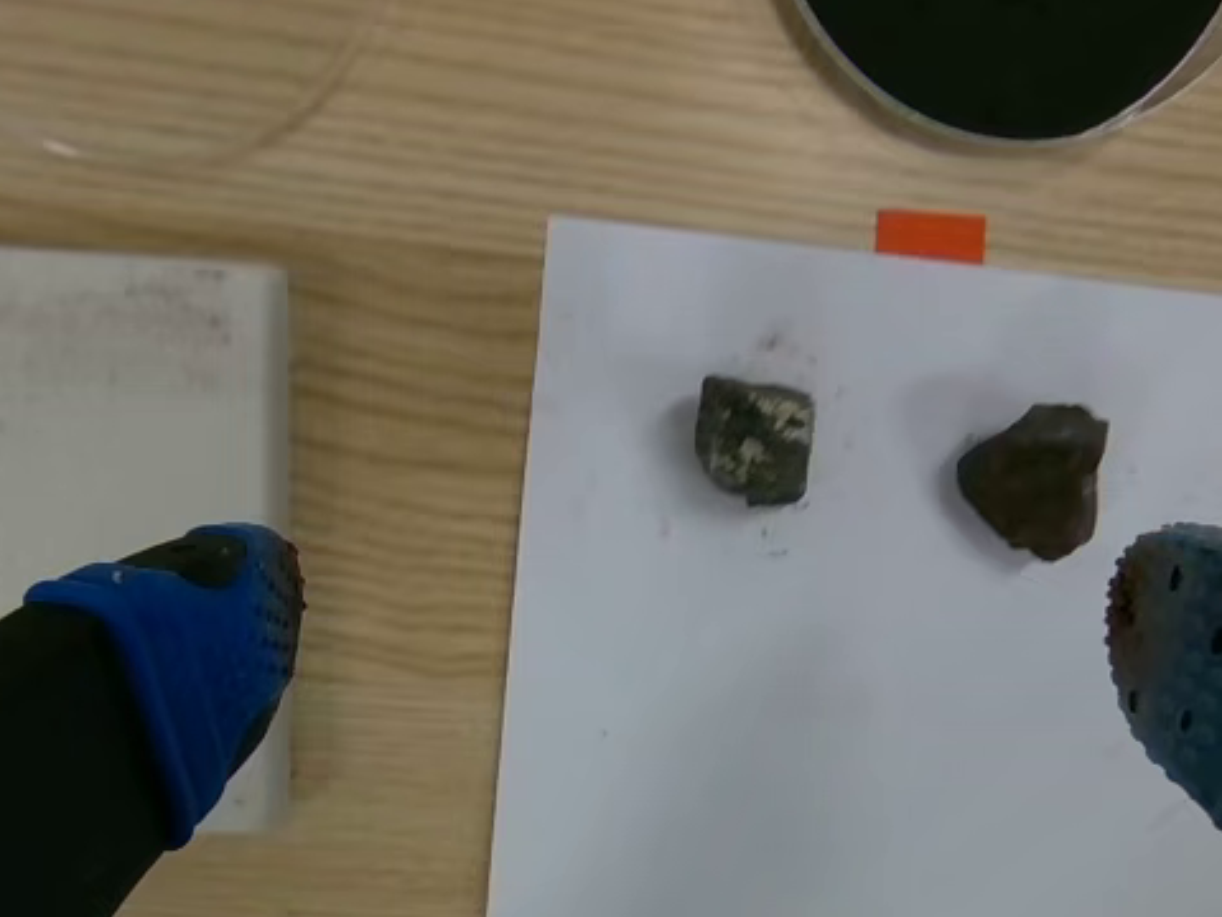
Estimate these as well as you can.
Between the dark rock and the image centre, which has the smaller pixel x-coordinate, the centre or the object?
the centre

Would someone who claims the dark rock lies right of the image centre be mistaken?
no

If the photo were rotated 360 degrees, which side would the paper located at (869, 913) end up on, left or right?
right

